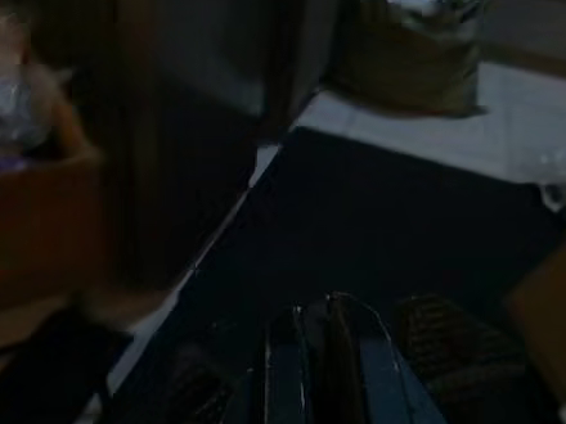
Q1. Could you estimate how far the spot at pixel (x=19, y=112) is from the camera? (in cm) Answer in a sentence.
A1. The spot at pixel (x=19, y=112) lies at roughly 58.8 centimeters from the camera.

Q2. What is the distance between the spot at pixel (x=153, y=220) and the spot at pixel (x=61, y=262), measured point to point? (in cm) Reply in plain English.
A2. Straight-line distance, the spot at pixel (x=153, y=220) to the spot at pixel (x=61, y=262): 39.1 centimeters.

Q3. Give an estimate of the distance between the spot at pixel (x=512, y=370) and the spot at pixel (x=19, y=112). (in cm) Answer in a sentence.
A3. In the real scene, the spot at pixel (x=512, y=370) and the spot at pixel (x=19, y=112) are separated by 60.3 centimeters, point to point.

